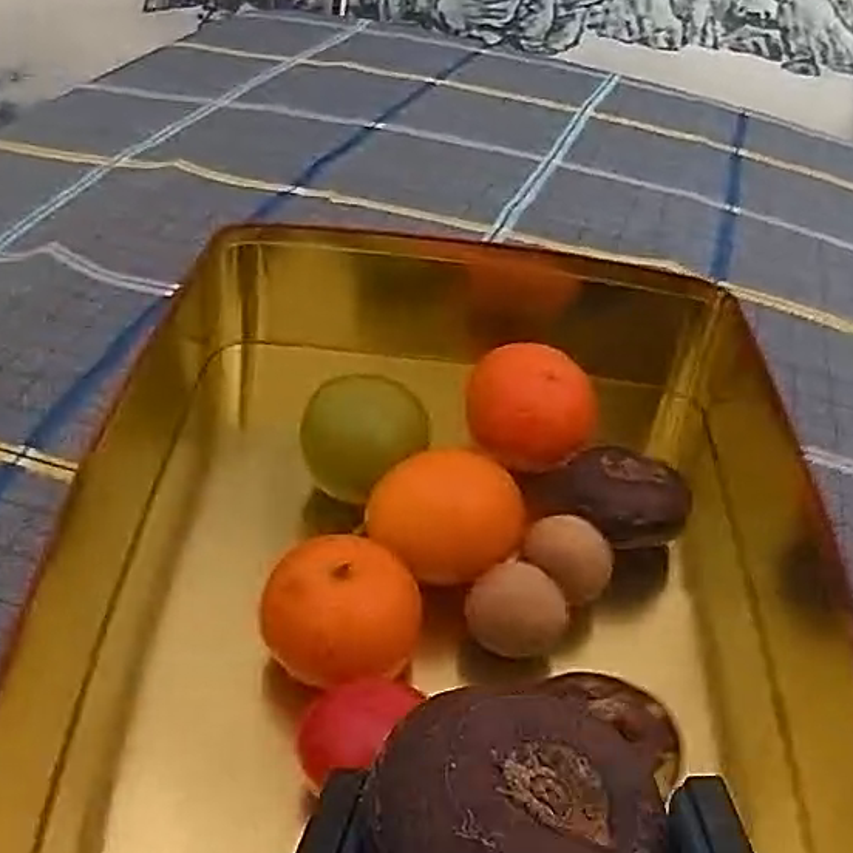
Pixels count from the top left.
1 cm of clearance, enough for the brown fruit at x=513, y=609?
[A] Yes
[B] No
[B] No
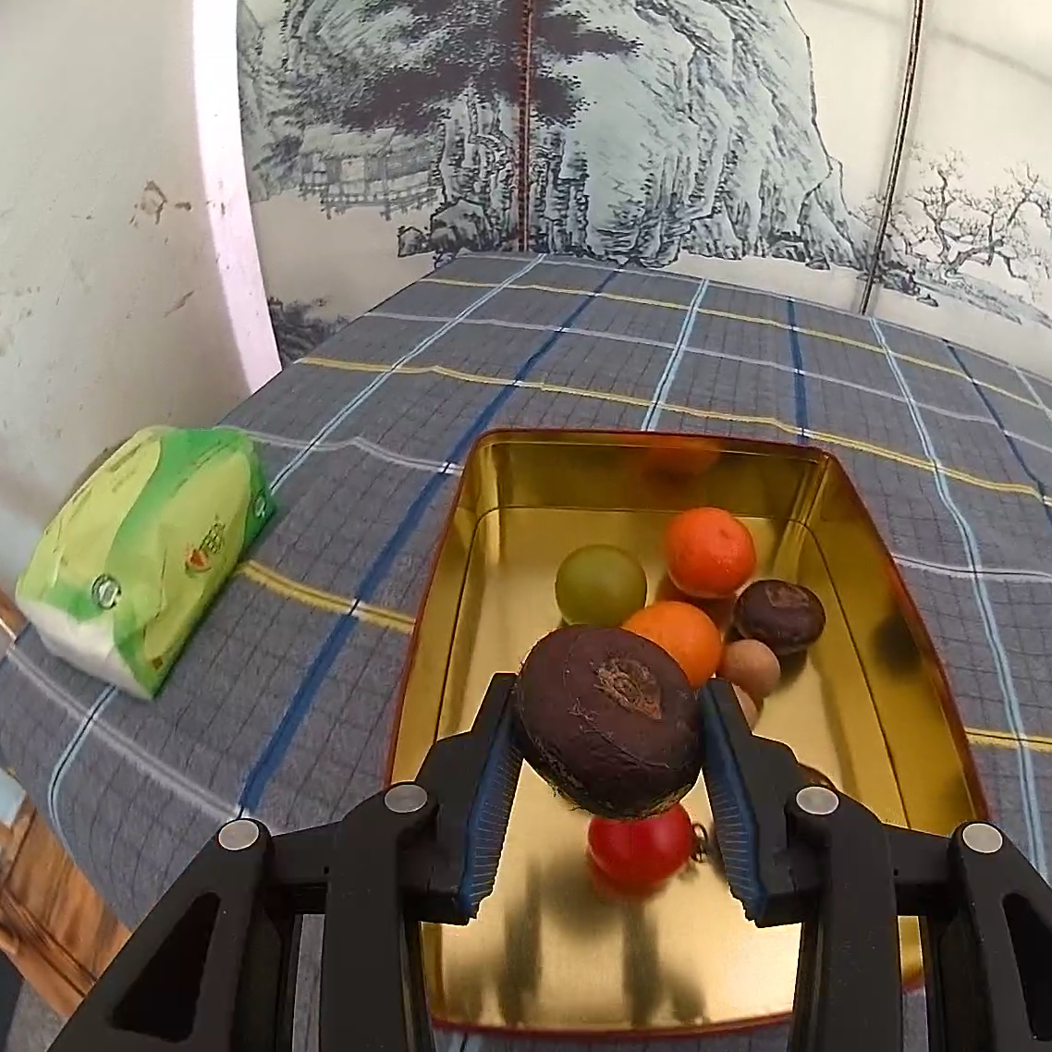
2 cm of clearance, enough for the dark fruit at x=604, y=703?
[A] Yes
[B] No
[B] No
